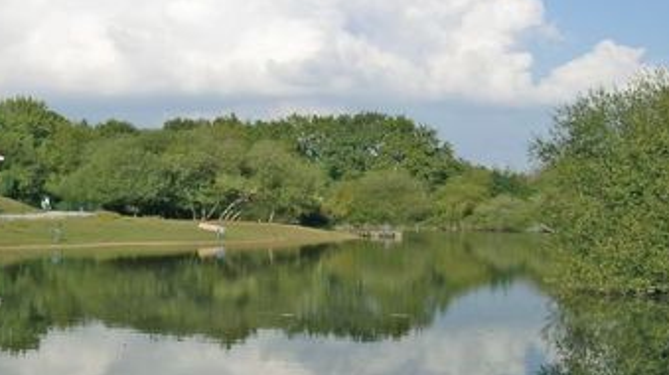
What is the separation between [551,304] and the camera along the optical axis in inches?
1550

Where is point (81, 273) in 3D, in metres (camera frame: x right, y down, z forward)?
(-10.61, 3.61, 46.33)

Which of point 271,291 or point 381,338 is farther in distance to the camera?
point 271,291

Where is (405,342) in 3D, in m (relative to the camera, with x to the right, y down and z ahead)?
(1.73, 3.84, 28.12)

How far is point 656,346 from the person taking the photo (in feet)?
88.9

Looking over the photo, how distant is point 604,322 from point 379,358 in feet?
32.6

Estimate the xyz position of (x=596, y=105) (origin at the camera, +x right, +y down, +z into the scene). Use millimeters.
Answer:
(12841, -4029, 57336)

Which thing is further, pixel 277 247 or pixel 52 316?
pixel 277 247

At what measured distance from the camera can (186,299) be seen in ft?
122

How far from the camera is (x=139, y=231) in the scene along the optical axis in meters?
76.4

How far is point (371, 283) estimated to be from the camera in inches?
1867

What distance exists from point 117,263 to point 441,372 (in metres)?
32.6

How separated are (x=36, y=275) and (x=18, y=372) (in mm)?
24230

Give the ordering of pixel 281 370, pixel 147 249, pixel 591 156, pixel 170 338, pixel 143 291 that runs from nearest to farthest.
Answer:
pixel 281 370
pixel 170 338
pixel 143 291
pixel 591 156
pixel 147 249

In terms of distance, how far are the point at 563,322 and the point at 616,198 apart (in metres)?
9.25

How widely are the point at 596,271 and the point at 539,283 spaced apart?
918 centimetres

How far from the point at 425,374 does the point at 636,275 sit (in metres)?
19.5

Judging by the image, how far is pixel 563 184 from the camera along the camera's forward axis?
47.3 m

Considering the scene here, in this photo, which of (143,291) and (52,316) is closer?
(52,316)

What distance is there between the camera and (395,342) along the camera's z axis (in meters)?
28.1

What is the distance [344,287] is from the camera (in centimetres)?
4455

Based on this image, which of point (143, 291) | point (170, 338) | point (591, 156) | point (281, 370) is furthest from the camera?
point (591, 156)

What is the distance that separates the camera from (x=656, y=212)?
39.7 m
